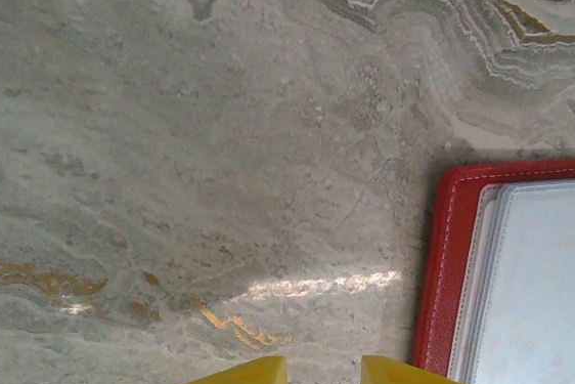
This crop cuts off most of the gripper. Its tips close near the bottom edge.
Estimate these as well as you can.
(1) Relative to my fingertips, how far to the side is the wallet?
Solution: 72 millimeters to the right
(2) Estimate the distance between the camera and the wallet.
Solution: 139 millimeters
